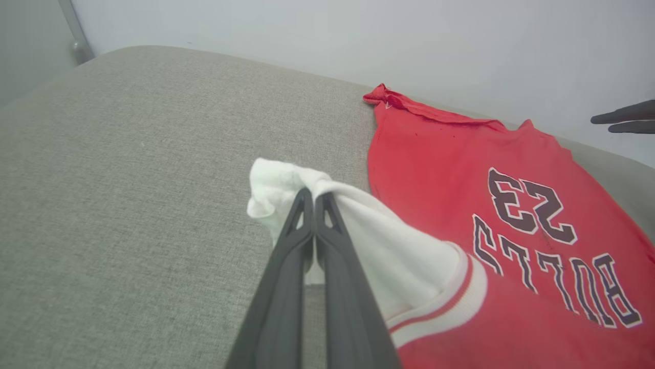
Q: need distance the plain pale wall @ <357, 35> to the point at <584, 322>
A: 56.8 cm
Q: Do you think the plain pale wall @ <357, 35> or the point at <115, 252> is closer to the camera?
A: the point at <115, 252>
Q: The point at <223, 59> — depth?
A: 40.1 cm
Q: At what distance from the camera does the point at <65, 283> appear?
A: 14.6 cm
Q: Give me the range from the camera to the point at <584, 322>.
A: 18.6 cm
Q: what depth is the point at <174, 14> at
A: 55.6 cm
